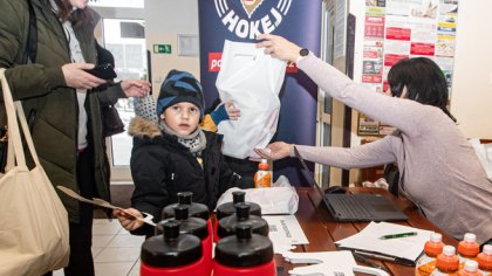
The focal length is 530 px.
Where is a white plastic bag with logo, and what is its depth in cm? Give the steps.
Position in the image: (250, 97)
Edges: (247, 157), (250, 43)
Apparent size = √((250 − 247)² + (157 − 43)²) = 114 px
Real size ≈ 45.3 cm
Distance from the camera = focal length × real size ÷ apparent size = 530 × 45.3 ÷ 114 = 210.6 cm
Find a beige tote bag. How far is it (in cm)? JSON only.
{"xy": [9, 214], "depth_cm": 143.6}
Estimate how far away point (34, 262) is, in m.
1.473
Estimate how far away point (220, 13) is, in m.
2.376
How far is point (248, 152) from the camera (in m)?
2.139
